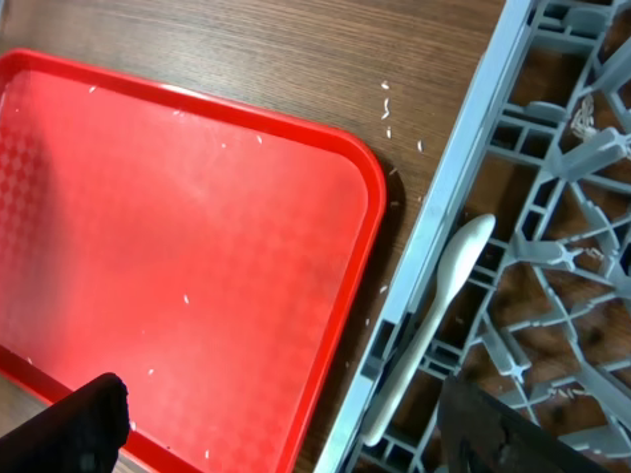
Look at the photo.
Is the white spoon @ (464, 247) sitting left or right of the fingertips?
Should be right.
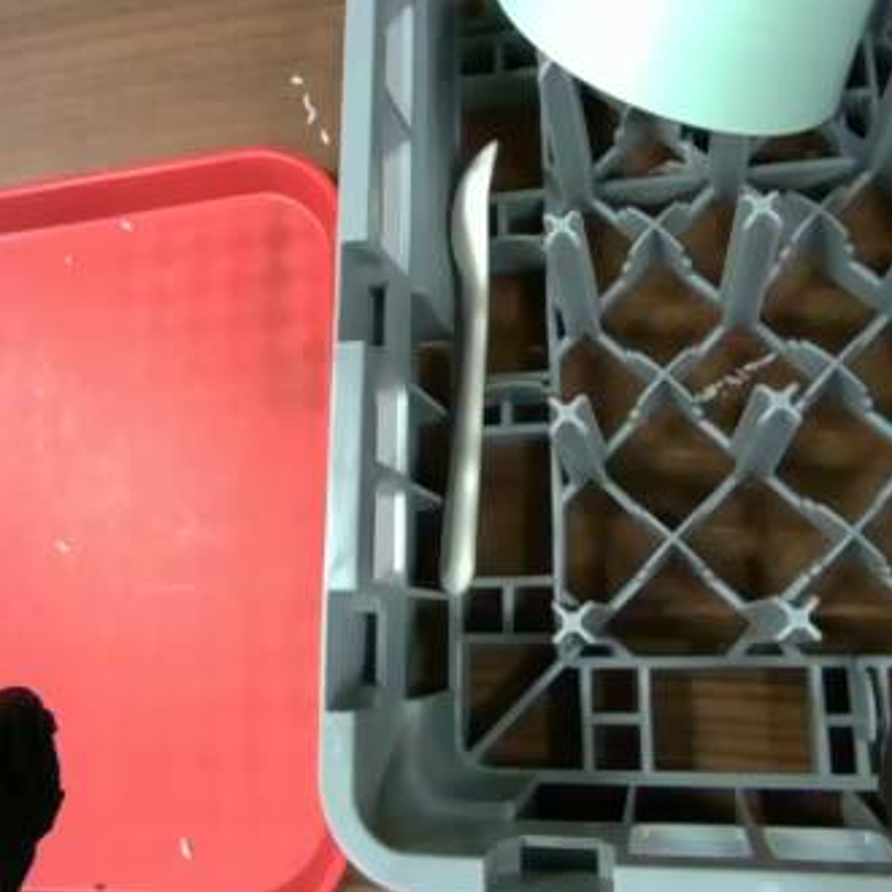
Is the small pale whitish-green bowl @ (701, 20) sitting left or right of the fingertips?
Should be right.
